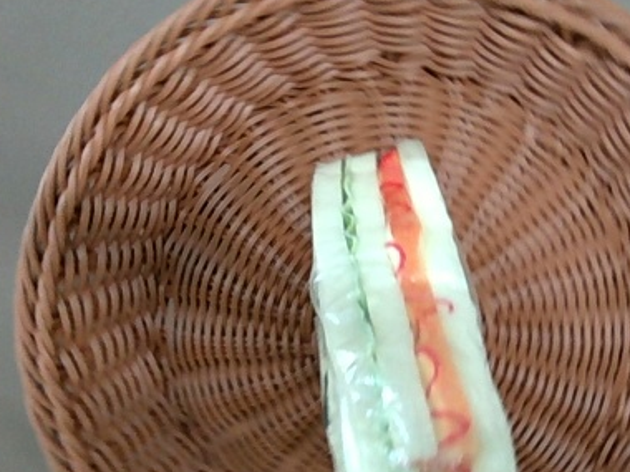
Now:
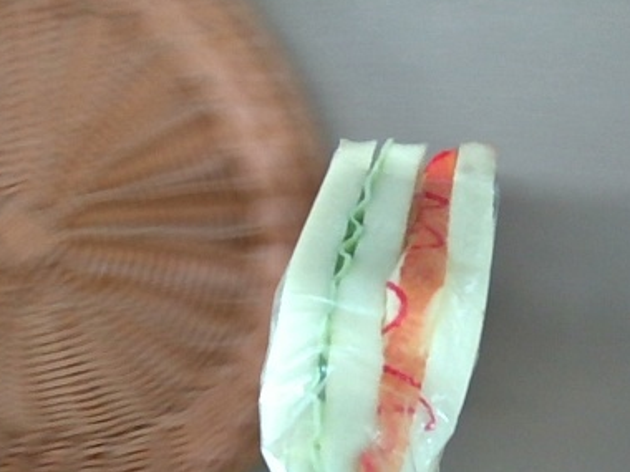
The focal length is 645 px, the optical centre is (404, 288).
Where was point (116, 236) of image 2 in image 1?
hidden
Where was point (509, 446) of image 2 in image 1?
out of view
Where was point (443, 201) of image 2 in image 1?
moved
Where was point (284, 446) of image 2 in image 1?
moved
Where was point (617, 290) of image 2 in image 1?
out of view
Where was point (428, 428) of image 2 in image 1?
moved
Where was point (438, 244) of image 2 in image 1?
moved
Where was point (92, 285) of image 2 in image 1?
hidden
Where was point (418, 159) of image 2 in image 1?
moved
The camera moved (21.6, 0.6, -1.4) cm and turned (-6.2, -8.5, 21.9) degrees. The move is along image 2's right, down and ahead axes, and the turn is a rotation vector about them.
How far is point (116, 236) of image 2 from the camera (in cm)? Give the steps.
In image 1: hidden, so can't triangulate
Depth by eye ≈ 29.9 cm
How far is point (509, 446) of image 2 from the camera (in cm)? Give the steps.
In image 1: out of view, so can't triangulate
Depth by eye ≈ 33.0 cm
